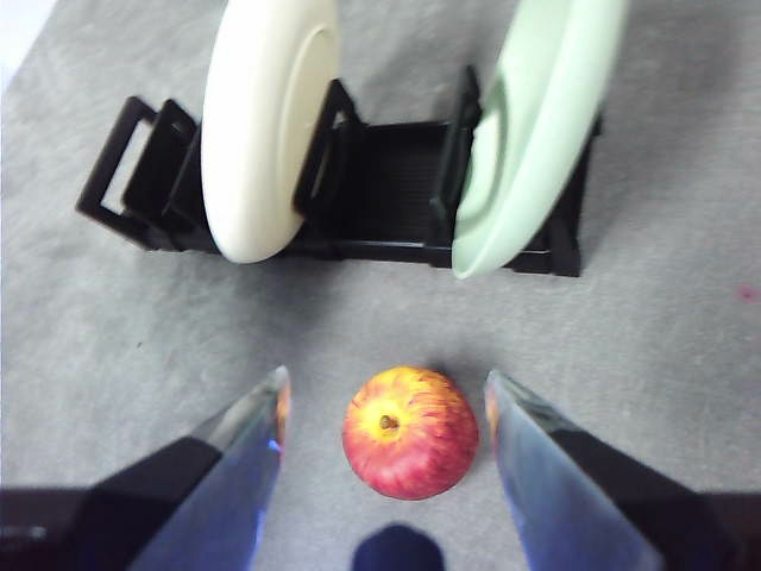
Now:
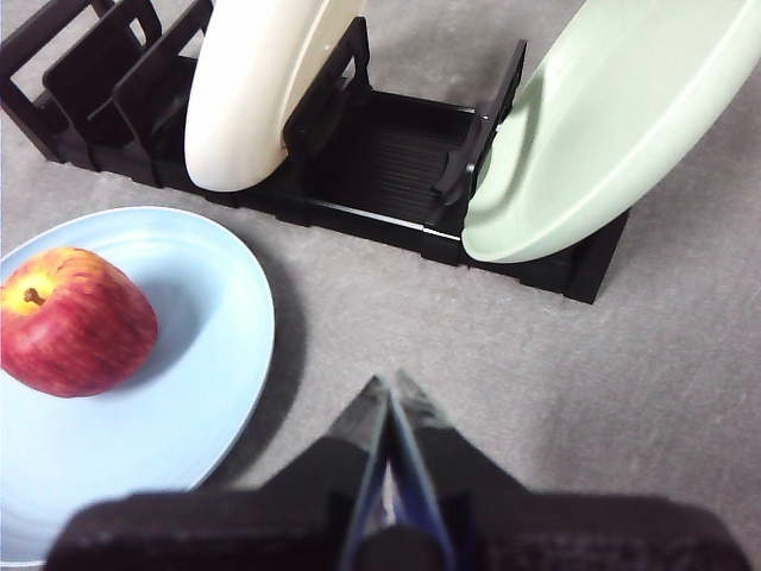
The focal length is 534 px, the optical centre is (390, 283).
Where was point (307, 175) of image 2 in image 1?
[325, 223]
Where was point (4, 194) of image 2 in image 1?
[124, 285]
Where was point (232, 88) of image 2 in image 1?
[233, 206]
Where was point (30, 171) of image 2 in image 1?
[136, 263]
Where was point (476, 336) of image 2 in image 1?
[484, 325]
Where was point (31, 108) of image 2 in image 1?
[121, 218]
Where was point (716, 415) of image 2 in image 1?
[697, 357]
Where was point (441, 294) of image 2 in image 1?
[452, 295]
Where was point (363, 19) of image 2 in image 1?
[337, 81]
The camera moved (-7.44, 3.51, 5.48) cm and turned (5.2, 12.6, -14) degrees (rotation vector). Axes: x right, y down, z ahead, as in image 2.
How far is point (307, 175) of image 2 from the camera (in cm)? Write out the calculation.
Match in image 1: (325, 223)
Lens distortion: small
Corrected for the turn = (325, 223) rotated by (-5.2, -12.6, 14) degrees = (214, 240)
Parallax in x = 214 - 307 = -93 px
Pixels from centre = 214 - 390 = -176 px
Depth = (focal length · move right - pixels from centre · move ahead) / parallax = (534 · (-7.44) - (-176) · 5.48) / (-93) = (-3972.96 - (-964.48)) / (-93) = -3008.48 / (-93) = 32.3 cm
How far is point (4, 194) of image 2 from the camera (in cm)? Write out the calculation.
Match in image 1: (124, 285)
Lens distortion: small
Corrected for the turn = (124, 285) rotated by (-5.2, -12.6, 14) degrees = (-39, 247)
Parallax in y = 247 - 194 = 53 px
Pixels from centre = 247 - 283 = -36 px
Depth = (focal length · move down - pixels from centre · move ahead) / parallax = (534 · 3.51 - (-36) · 5.48) / 53 = (1874.34 - (-197.28)) / 53 = 2071.62 / 53 = 39.1 cm
